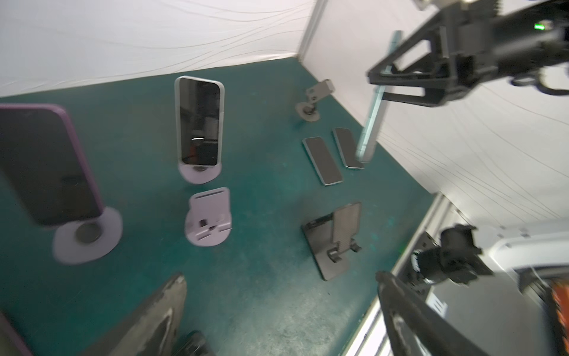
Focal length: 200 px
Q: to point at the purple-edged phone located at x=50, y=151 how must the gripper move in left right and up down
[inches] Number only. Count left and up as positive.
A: (+10.2, +0.2)
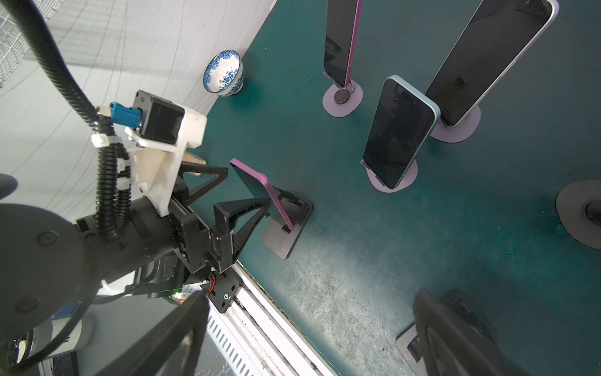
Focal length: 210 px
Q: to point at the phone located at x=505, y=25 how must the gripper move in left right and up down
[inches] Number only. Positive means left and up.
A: (-8.2, +5.0)
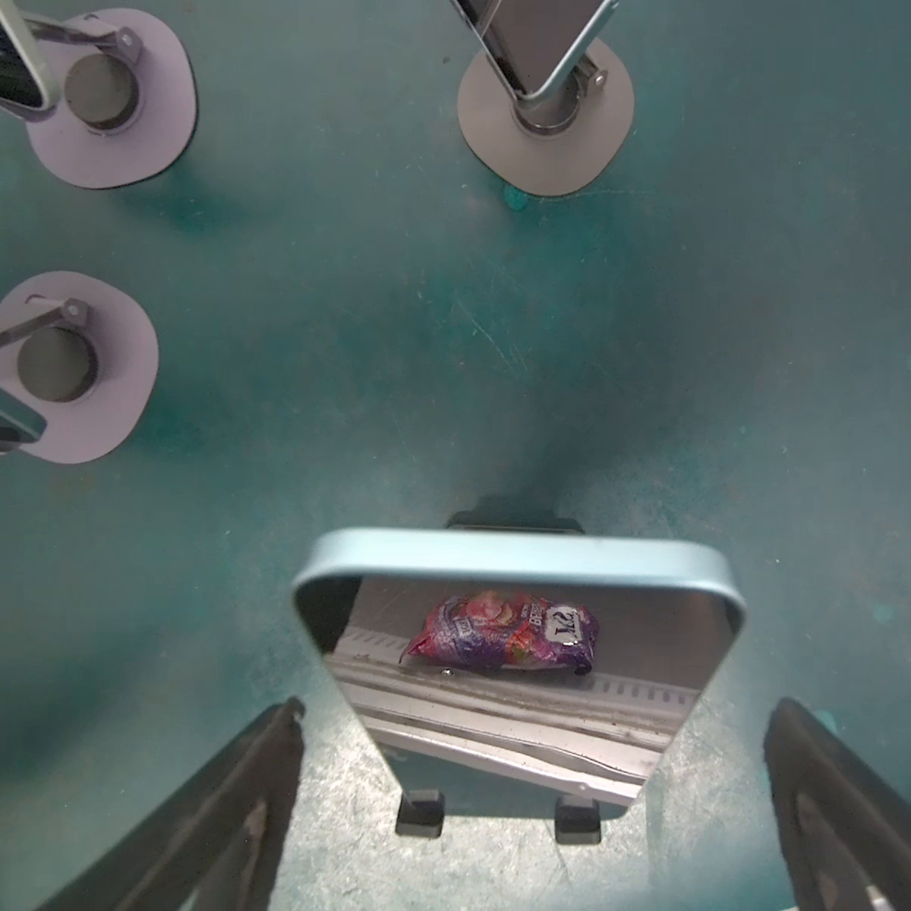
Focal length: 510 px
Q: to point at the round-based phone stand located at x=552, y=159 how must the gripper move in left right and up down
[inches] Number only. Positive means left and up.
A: (-0.4, +3.6)
